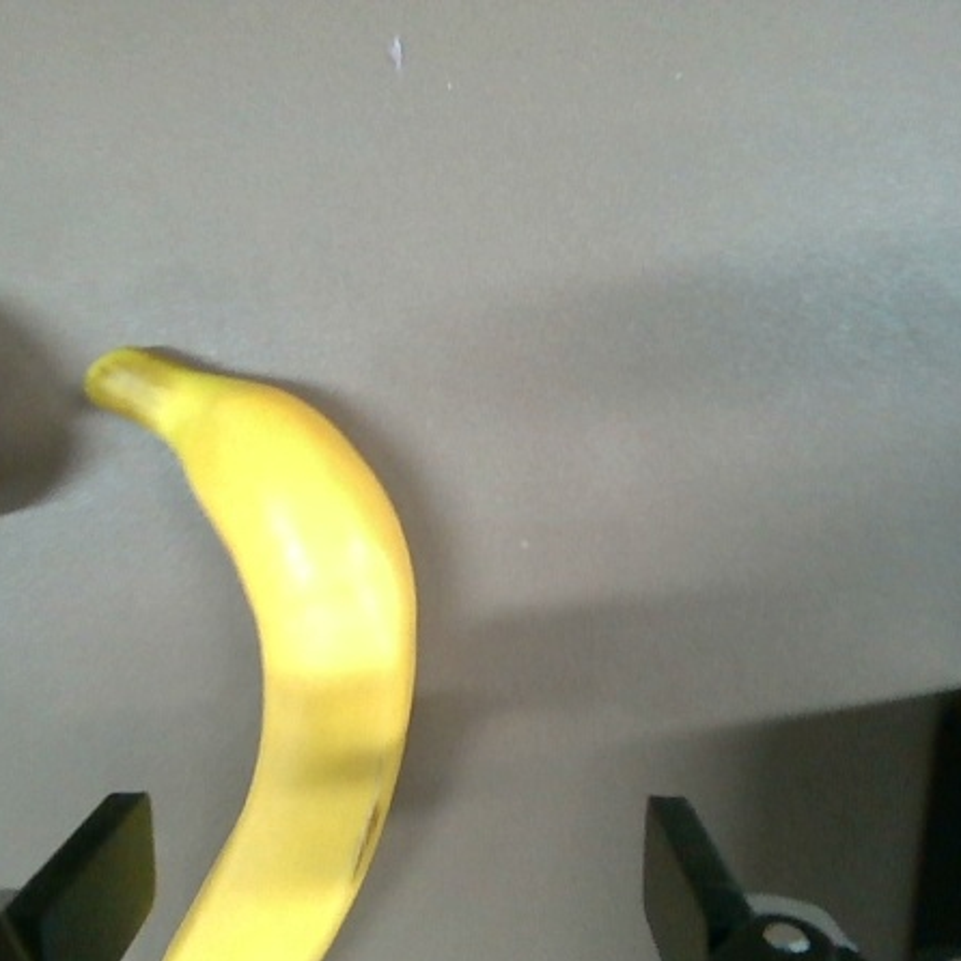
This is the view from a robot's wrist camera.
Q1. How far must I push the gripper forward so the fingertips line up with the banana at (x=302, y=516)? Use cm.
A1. Close to 2.6 cm.

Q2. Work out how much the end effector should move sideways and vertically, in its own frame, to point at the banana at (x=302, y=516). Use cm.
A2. Move 2.2 cm to the left and 6.2 cm up.

